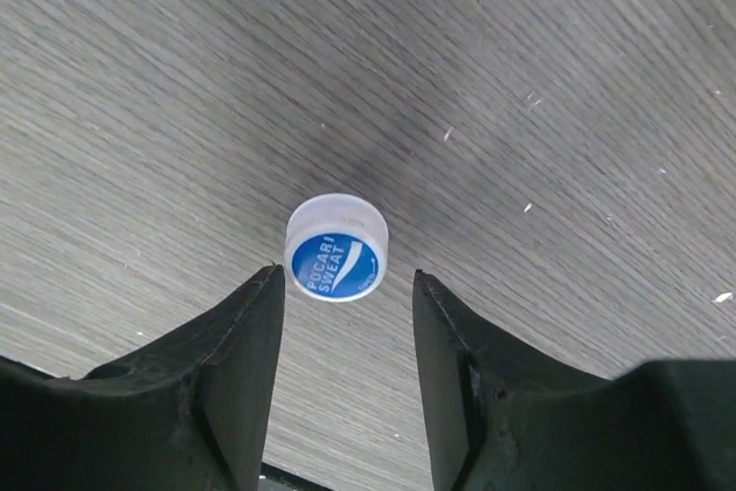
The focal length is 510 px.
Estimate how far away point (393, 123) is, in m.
0.13
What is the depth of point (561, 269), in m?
0.16
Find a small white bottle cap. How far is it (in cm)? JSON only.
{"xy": [337, 226], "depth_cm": 12.7}
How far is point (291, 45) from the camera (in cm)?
12.1
